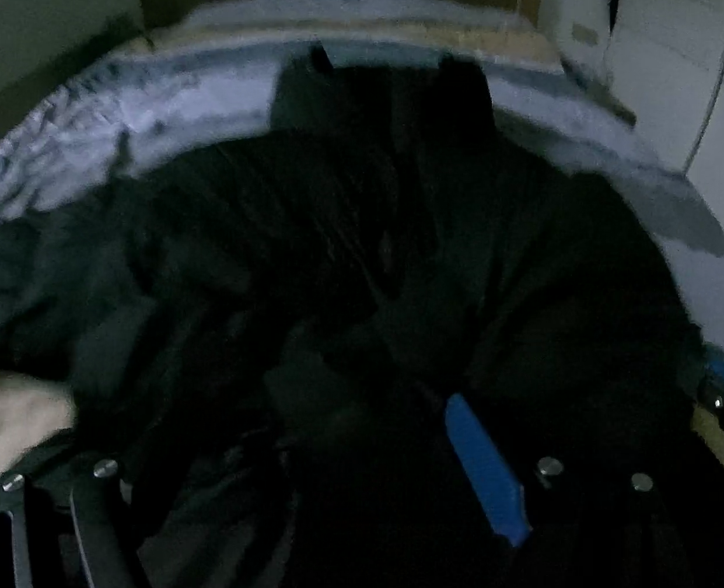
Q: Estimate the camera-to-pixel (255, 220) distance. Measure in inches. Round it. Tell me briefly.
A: Estimated at 10 in.
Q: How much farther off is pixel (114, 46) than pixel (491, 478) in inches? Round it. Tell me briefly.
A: Approximately 40 in.
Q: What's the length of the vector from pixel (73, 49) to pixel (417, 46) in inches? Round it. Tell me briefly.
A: roughly 66 in
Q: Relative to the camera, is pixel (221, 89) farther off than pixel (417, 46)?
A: no
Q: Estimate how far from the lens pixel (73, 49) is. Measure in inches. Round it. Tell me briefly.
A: Close to 40 in.
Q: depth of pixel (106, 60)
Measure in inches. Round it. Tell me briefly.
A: Estimated at 31 in.
